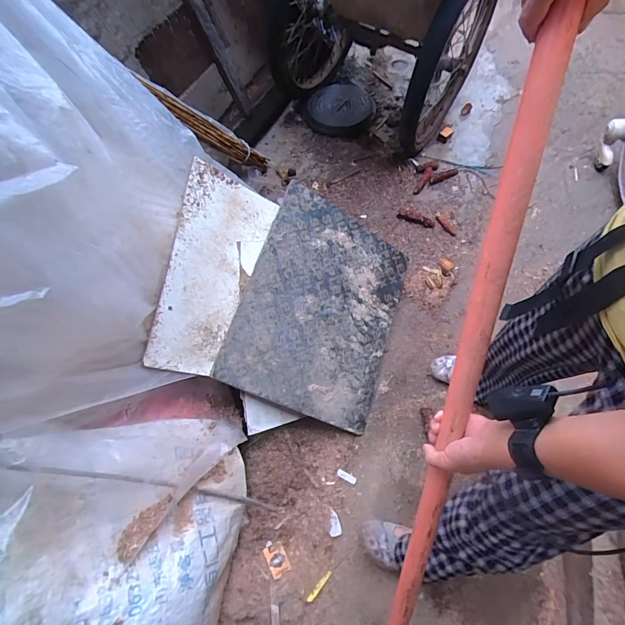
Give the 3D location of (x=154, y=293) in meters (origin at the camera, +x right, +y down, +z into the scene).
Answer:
(-0.335, -0.040, 0.799)

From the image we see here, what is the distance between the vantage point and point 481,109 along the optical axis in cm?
167.0

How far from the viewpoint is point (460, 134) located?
1626 millimetres

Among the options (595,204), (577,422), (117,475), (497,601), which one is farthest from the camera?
(595,204)

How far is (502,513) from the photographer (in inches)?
22.89

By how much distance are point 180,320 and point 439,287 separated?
85.5cm

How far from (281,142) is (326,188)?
0.33 metres

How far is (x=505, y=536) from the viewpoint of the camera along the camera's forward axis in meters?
0.60

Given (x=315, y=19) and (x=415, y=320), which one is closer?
(x=415, y=320)

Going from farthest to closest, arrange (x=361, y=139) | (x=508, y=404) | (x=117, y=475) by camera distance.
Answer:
(x=361, y=139) → (x=117, y=475) → (x=508, y=404)

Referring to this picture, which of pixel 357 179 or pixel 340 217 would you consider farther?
pixel 357 179

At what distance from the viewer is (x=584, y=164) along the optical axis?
4.969 feet

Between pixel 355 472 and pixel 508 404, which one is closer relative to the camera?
pixel 508 404

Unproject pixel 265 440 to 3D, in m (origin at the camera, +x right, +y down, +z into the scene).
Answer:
(-0.129, 0.351, 1.034)

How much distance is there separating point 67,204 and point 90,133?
0.16m

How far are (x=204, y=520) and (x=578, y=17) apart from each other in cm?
93.7

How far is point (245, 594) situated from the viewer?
821mm

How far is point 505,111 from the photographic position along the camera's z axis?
1664mm

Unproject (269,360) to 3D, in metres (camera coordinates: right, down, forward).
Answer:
(-0.111, 0.125, 0.970)

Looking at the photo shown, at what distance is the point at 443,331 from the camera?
3.962 feet

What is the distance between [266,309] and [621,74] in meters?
2.00

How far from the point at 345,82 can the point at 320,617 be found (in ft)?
6.51

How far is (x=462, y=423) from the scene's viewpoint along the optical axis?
0.50m
